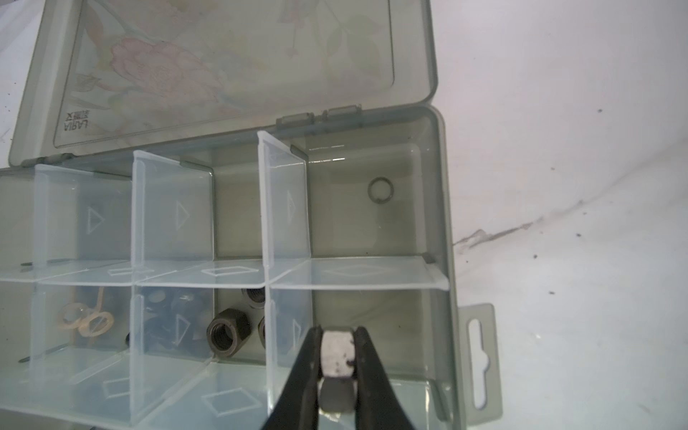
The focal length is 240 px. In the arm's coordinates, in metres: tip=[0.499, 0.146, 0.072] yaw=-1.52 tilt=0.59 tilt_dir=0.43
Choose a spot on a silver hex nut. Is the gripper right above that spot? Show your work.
Silver hex nut: pixel (337, 354)
Going straight down, the gripper lands at: (333, 342)
Offset right in the image ≈ 0.004 m
Offset up in the image ≈ 0.002 m
Image right, in the arm's axes = (cos(yaw), sin(yaw)) = (cos(-1.52), sin(-1.52)) = (0.051, -0.999)
Image up, in the arm's axes = (-sin(yaw), cos(yaw)) = (0.999, 0.051)
Move = offset right × image right + offset up × image up = 0.004 × (0.051, -0.999) + 0.002 × (0.999, 0.051) = (0.002, -0.004) m
Target = tip + move = (0.499, 0.146) + (0.002, -0.004) = (0.501, 0.142) m
Length of the move = √(0.002² + (-0.004)²) = 0.004 m
Lined up (within 0.02 m)? 0.004 < 0.02, so yes
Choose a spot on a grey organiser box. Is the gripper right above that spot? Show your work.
Grey organiser box: pixel (446, 223)
Going straight down, the gripper lands at: (333, 342)
Offset right in the image ≈ 0.043 m
Offset up in the image ≈ 0.044 m
Image right, in the arm's axes = (cos(yaw), sin(yaw)) = (cos(-1.52), sin(-1.52)) = (0.051, -0.999)
Image up, in the arm's axes = (-sin(yaw), cos(yaw)) = (0.999, 0.051)
Move = offset right × image right + offset up × image up = 0.043 × (0.051, -0.999) + 0.044 × (0.999, 0.051) = (0.046, -0.041) m
Target = tip + move = (0.499, 0.146) + (0.046, -0.041) = (0.545, 0.105) m
Length of the move = √(0.046² + (-0.041)²) = 0.062 m
Lined up (within 0.02 m)? 0.062 ≥ 0.02, so no
